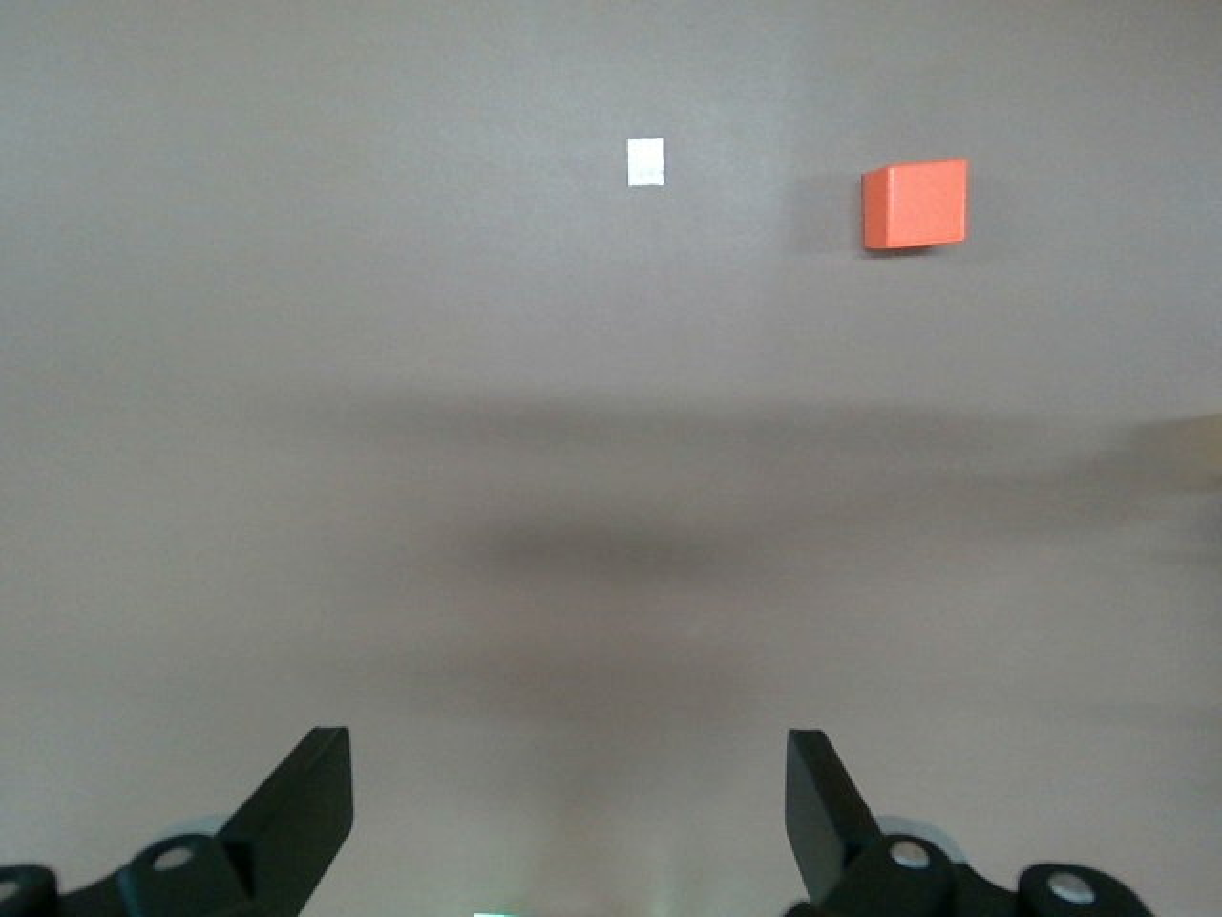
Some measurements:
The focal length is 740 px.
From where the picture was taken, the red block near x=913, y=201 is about 18.0in away.
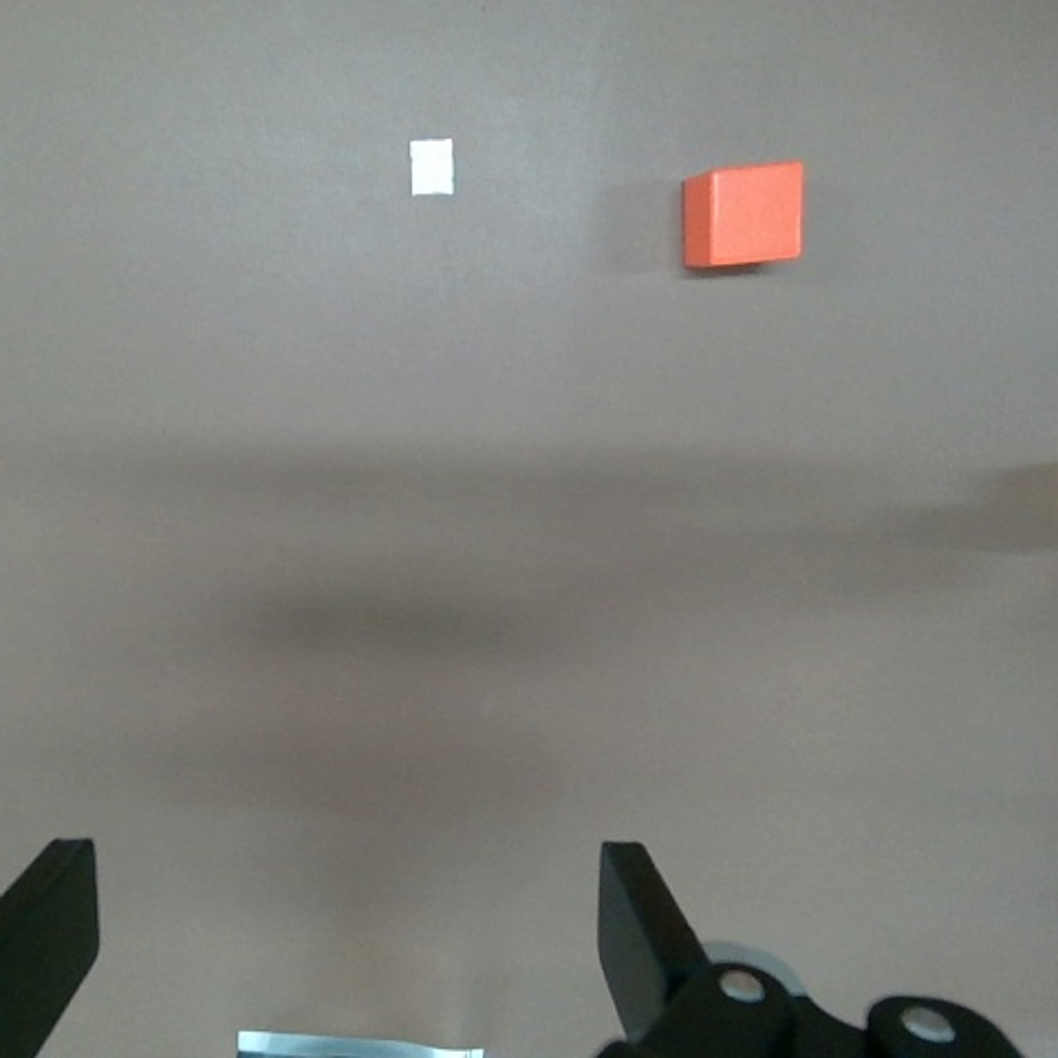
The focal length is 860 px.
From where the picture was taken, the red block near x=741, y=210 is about 18.0in away.
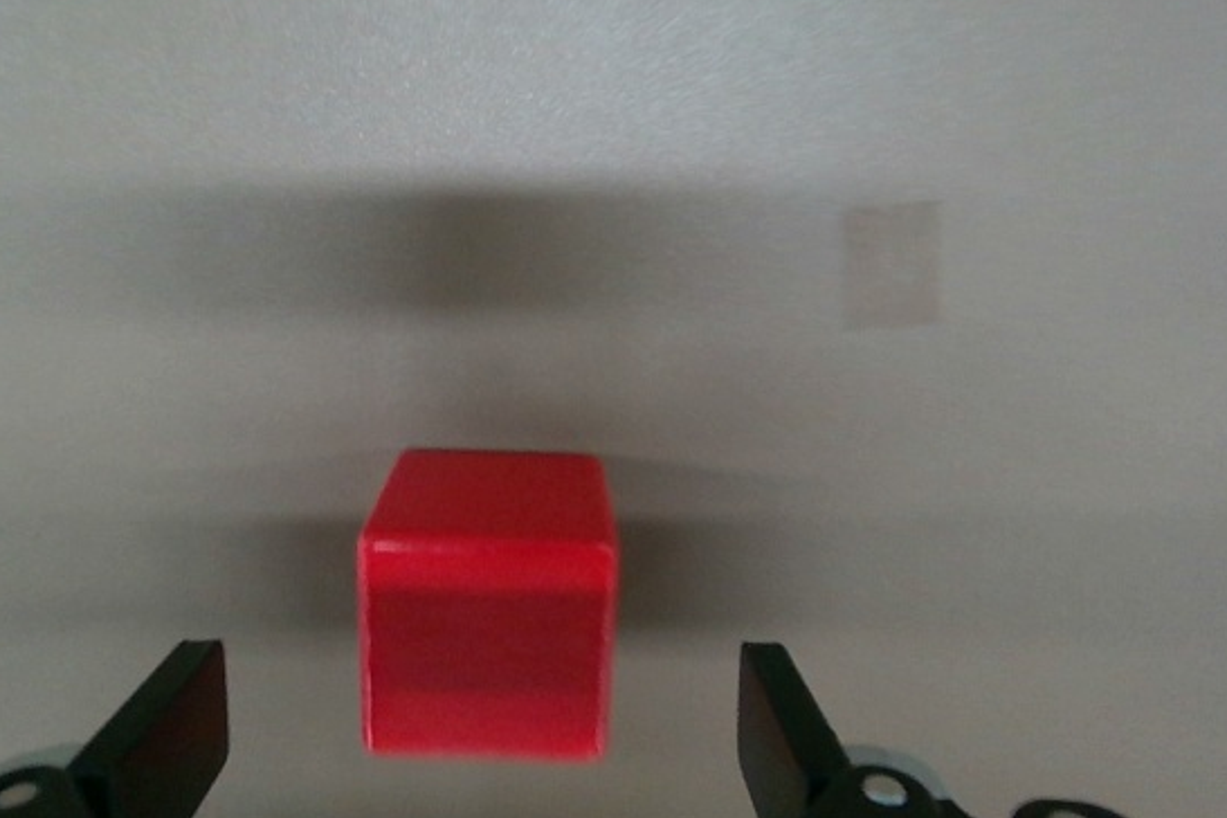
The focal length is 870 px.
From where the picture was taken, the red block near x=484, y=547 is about 6.7in away.
